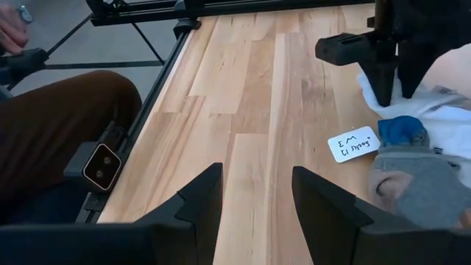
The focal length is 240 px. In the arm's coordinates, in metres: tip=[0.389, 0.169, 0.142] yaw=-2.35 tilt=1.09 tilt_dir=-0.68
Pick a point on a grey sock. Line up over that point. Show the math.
Grey sock: pixel (419, 185)
Going straight down, the gripper lands at: (276, 254)
Offset right in the image ~ 0.124 m
Offset up in the image ~ 0.040 m
Image right, in the arm's axes = (cos(yaw), sin(yaw)) = (cos(-2.35), sin(-2.35)) = (-0.703, -0.711)
Image up, in the arm's axes = (-sin(yaw), cos(yaw)) = (0.711, -0.703)
Move = offset right * image right + offset up * image up = 0.124 * (-0.703, -0.711) + 0.040 * (0.711, -0.703) = (-0.059, -0.116) m
Goal = tip + move = (0.389, 0.169) + (-0.059, -0.116) = (0.330, 0.053) m
Length of the move = sqrt((-0.059)**2 + (-0.116)**2) = 0.130 m
Already lined up (within 0.02 m)? 0.130 >= 0.02, so no
